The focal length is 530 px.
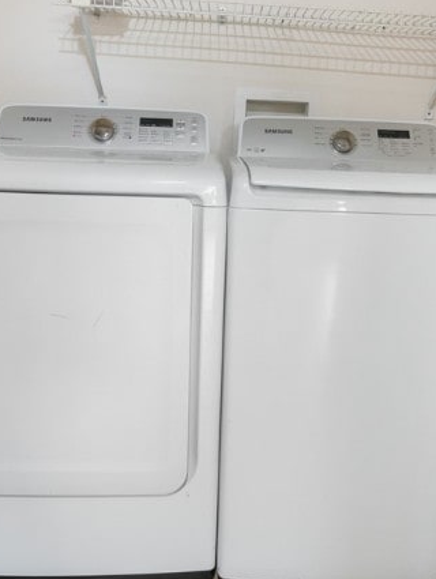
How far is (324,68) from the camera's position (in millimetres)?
1958

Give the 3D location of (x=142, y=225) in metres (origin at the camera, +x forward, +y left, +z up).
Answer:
(1.19, 0.17, 0.15)

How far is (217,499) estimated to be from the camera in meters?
1.42

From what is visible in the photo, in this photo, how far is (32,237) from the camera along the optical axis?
1.20 metres

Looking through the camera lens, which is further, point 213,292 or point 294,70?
point 294,70

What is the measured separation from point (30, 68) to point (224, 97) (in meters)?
0.73

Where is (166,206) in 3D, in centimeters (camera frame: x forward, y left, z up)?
(118, 11, 19)

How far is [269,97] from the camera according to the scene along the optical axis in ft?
6.09

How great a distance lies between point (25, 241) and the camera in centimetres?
120

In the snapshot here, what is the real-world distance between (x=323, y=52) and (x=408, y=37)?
32 cm

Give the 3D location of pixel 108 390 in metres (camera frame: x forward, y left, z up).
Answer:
(1.31, 0.27, -0.24)

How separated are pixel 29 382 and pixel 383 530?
0.98 meters

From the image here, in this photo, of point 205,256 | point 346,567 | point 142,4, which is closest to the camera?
point 205,256

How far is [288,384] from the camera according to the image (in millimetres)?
1297

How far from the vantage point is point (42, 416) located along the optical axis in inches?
52.1

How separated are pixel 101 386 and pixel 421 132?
1.18 meters

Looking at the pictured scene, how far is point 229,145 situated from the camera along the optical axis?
6.57ft

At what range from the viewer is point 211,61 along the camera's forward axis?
1.94 metres

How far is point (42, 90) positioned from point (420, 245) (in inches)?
59.1

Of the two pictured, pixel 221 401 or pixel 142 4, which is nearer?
pixel 221 401

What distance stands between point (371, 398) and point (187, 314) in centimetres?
49

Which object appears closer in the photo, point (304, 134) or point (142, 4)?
point (304, 134)

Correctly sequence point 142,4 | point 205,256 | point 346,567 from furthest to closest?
point 142,4, point 346,567, point 205,256
